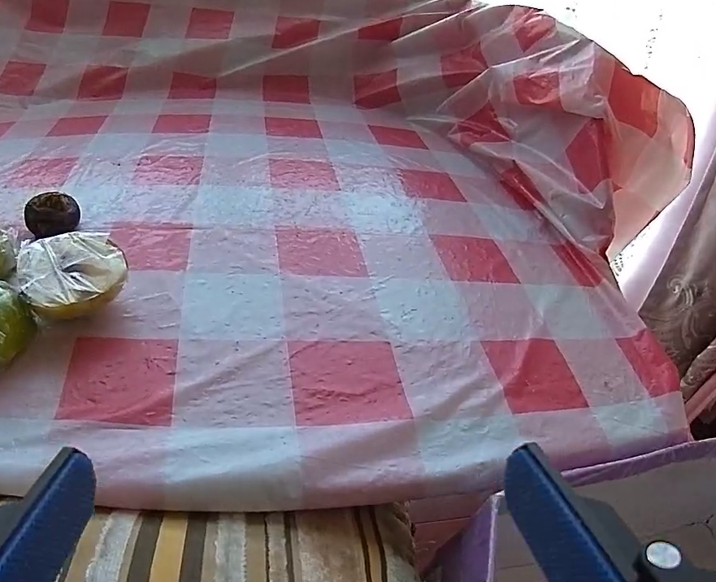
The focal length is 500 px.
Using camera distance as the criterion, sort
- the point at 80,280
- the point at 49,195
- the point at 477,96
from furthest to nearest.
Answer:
the point at 477,96
the point at 49,195
the point at 80,280

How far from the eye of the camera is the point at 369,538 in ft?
0.69

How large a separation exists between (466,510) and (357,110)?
1.597 feet

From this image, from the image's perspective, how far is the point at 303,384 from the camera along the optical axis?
0.24 m

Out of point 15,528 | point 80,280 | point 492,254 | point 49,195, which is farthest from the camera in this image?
point 492,254

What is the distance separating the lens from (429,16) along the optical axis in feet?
1.91

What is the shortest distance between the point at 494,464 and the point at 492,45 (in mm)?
465

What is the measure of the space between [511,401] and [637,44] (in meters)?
0.88

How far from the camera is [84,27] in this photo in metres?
0.52

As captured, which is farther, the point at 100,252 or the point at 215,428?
the point at 100,252

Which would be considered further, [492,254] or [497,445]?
[492,254]

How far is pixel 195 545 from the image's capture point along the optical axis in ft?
0.55

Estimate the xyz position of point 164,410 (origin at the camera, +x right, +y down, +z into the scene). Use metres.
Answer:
(-0.089, 0.056, 0.216)

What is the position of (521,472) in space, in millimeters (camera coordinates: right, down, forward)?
(37, 39, 102)

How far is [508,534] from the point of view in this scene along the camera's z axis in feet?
0.82

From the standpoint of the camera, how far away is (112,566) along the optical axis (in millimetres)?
144

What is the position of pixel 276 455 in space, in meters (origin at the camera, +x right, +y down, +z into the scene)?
(-0.034, 0.072, 0.208)

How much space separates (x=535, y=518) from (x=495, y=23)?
55.6 cm

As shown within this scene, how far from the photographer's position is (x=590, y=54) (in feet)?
1.26

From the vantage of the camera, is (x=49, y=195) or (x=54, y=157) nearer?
(x=49, y=195)

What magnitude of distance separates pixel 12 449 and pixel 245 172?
0.29m

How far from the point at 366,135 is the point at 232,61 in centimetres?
21.2

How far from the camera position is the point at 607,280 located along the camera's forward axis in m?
0.37
